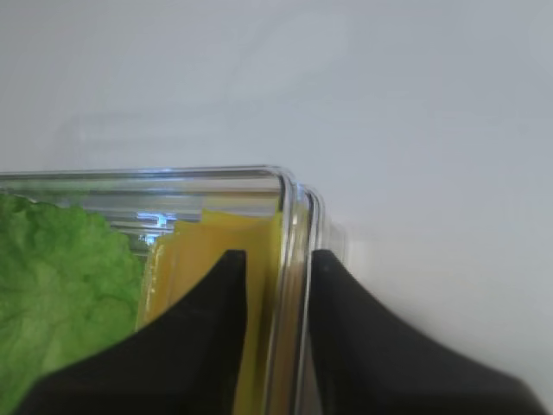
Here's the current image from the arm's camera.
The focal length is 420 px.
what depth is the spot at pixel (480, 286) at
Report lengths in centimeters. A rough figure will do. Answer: 16 cm
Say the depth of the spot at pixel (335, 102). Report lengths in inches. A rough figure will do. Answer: 8 in
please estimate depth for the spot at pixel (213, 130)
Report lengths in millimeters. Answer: 241 mm
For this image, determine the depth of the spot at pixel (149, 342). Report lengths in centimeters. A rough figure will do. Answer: 7 cm
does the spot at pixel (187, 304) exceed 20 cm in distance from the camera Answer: no
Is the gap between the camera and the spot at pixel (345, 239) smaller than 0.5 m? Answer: yes
